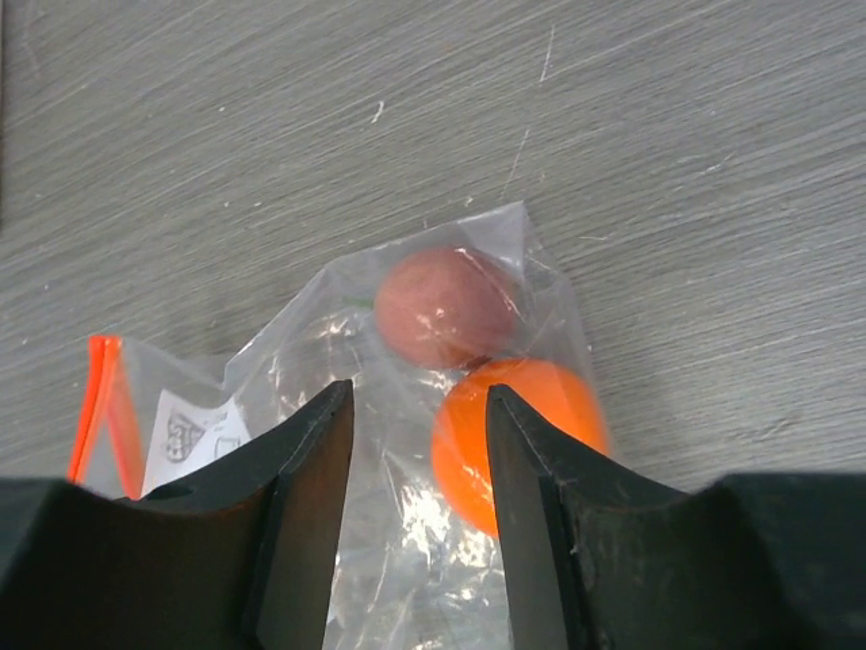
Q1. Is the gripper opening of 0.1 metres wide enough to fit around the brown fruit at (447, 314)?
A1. Yep

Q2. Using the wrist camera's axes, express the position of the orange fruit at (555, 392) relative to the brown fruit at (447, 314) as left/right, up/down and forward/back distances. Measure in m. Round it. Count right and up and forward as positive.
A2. [0.04, -0.03, -0.01]

